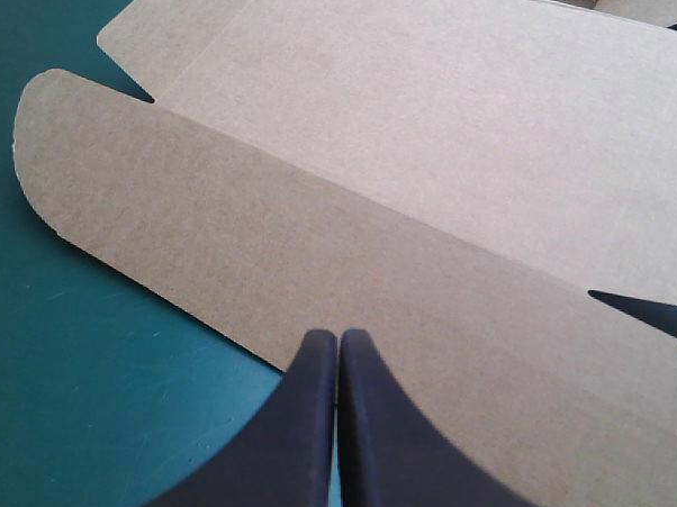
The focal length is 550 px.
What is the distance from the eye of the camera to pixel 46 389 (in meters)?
0.272

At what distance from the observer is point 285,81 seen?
354 mm

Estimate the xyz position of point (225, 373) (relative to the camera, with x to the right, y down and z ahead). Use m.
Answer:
(-0.056, 0.059, 0.277)

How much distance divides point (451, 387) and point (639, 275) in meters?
0.109

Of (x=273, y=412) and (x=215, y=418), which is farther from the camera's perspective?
(x=215, y=418)

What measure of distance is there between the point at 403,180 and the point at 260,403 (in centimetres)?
13.8

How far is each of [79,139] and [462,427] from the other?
278mm

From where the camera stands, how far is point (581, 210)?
294 mm

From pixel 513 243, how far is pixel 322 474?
0.768 ft

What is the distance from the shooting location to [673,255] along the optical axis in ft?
0.919

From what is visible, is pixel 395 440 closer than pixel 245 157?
Yes

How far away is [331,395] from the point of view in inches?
3.71

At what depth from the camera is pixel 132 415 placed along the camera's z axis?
0.865 feet

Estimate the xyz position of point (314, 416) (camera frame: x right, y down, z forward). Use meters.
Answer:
(-0.004, 0.024, 0.085)

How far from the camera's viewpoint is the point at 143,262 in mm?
317

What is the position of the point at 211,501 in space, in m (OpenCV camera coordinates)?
(-0.014, 0.027, 0.063)

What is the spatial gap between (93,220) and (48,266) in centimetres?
3.6

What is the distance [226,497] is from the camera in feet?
0.209

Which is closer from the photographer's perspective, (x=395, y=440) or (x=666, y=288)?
(x=395, y=440)

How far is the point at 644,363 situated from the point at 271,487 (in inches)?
9.12

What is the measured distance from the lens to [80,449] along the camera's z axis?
0.254 m
